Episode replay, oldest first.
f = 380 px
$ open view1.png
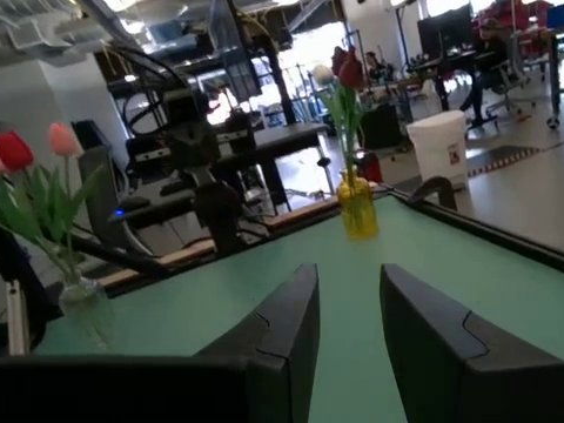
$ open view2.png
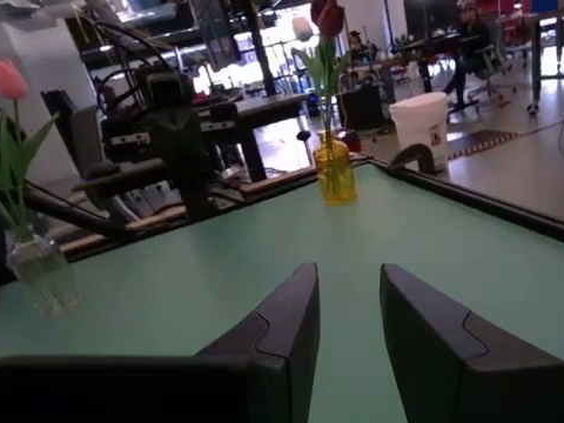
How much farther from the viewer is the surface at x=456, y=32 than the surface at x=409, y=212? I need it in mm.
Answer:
about 3791 mm
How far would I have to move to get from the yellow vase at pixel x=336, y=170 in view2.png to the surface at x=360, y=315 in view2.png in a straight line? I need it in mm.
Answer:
about 332 mm
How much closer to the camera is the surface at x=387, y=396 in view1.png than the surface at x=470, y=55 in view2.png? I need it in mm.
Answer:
4310 mm
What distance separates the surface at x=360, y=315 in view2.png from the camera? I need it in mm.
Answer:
about 374 mm
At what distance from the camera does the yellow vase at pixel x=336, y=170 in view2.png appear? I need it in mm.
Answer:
about 655 mm
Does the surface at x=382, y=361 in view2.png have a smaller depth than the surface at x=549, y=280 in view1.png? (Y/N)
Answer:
Y
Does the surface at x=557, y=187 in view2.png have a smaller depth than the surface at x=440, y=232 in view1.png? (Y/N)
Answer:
N
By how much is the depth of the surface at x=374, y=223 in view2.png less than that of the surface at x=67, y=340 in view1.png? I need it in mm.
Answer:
95 mm
